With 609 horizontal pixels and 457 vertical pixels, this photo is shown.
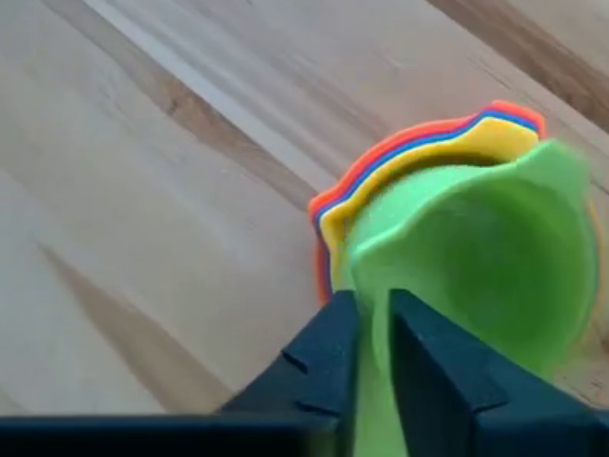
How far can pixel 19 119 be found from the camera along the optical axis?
0.808 feet

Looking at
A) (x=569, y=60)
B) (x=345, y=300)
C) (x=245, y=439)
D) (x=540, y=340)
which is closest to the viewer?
(x=245, y=439)

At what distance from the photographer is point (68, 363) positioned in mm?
247

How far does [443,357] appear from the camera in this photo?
0.072 meters

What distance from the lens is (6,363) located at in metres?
0.255

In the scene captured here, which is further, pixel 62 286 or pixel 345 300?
pixel 62 286

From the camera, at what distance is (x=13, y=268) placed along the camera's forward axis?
252mm

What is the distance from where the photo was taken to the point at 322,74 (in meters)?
0.209

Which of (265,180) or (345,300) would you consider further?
(265,180)

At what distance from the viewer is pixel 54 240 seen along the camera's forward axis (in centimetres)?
24.5

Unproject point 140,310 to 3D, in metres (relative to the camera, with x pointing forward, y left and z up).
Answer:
(0.236, 0.076, -0.038)

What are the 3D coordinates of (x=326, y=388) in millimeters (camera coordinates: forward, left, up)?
(63, -3, -20)

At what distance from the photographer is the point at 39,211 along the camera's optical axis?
246 mm

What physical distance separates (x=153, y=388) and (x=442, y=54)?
19.6cm

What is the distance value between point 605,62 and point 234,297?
7.02 inches

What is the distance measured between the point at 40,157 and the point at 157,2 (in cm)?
9.3

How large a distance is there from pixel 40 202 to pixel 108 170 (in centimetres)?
4.0

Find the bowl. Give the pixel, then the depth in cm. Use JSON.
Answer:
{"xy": [482, 260], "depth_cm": 13.2}
